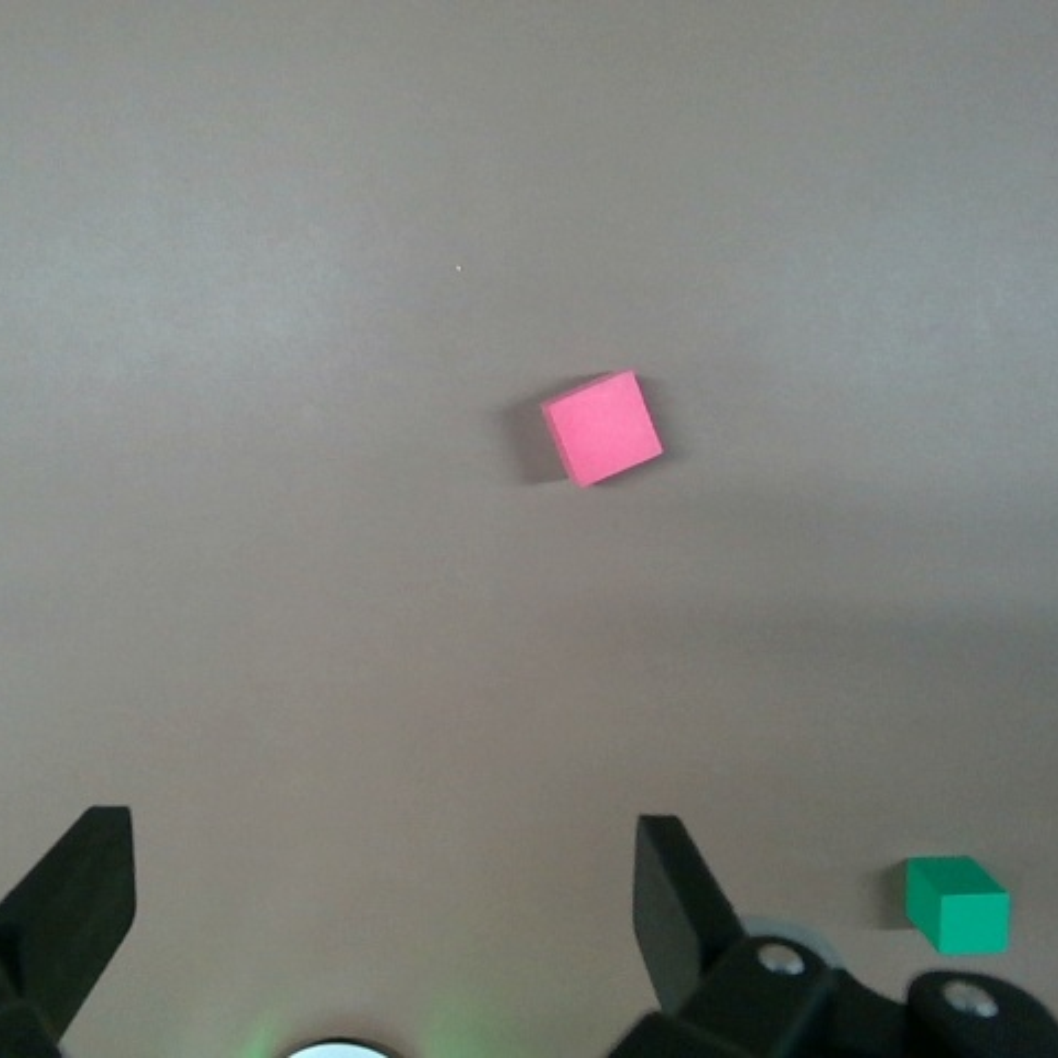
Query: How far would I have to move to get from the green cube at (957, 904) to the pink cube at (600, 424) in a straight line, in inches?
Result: Roughly 17.3 in.
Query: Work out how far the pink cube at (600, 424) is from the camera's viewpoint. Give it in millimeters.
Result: Roughly 564 mm.
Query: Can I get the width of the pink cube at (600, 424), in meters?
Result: Roughly 0.062 m.
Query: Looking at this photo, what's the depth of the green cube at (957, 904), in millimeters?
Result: Roughly 615 mm.
